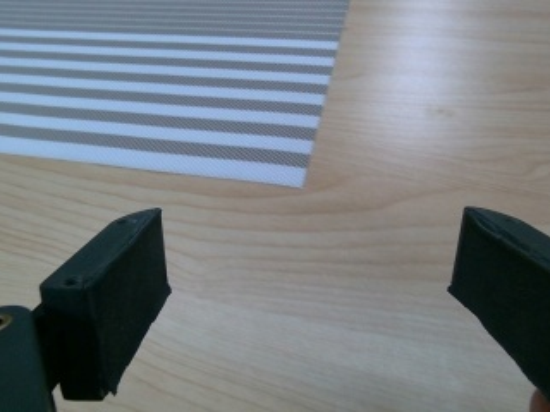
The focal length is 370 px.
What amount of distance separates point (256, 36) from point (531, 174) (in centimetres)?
22.0

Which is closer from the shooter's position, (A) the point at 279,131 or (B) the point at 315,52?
(A) the point at 279,131

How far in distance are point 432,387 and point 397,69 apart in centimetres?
20.4

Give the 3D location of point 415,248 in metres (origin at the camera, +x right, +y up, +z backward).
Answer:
(0.065, -0.020, -0.173)

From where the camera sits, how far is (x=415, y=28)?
289 mm

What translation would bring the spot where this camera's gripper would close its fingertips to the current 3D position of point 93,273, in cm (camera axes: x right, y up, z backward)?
(-4.2, -0.6, 4.6)

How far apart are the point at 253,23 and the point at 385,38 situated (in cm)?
11.1

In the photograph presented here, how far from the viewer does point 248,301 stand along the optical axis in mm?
165

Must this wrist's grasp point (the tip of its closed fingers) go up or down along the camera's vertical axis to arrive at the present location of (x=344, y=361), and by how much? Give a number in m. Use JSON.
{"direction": "down", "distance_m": 0.055}

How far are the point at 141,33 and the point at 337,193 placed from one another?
9.45 inches

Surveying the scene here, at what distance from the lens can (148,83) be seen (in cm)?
27.4

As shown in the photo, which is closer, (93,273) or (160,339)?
(93,273)

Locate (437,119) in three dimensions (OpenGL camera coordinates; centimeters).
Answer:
(9.8, 5.3, -22.4)

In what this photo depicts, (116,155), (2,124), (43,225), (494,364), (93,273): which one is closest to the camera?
(93,273)

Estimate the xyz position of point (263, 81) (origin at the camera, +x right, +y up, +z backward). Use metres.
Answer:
(-0.008, 0.088, -0.263)

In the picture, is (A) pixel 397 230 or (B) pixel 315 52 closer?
(A) pixel 397 230

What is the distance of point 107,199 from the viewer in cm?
20.8

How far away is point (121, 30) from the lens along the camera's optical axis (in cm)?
32.9

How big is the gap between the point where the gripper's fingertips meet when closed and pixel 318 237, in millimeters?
70

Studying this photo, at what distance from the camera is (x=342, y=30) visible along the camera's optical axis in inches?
11.63

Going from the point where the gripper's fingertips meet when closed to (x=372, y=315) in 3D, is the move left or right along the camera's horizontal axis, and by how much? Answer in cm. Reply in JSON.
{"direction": "right", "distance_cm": 3.1}

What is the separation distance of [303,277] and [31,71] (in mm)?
282

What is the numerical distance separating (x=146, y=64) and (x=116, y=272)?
0.260 metres

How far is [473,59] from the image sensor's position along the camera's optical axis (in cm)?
25.7

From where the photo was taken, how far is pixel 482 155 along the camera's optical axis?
203 millimetres

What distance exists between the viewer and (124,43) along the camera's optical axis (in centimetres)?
31.3

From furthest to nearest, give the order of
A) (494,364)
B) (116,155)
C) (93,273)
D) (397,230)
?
1. (116,155)
2. (397,230)
3. (494,364)
4. (93,273)
